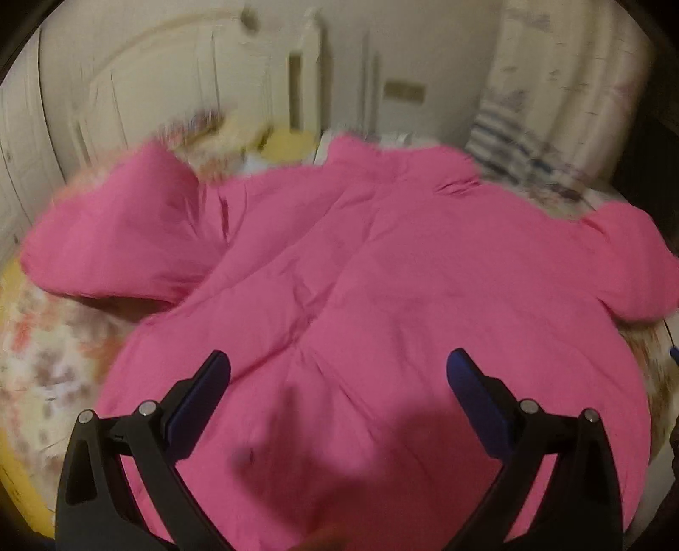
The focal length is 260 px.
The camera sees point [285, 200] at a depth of 12.1 inches.
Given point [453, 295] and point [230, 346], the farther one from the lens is point [453, 295].
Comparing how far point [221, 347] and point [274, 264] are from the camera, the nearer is point [221, 347].
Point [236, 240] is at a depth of 10.0 inches.
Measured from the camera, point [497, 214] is 12.4 inches away.
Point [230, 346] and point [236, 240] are 4.7 inches apart.
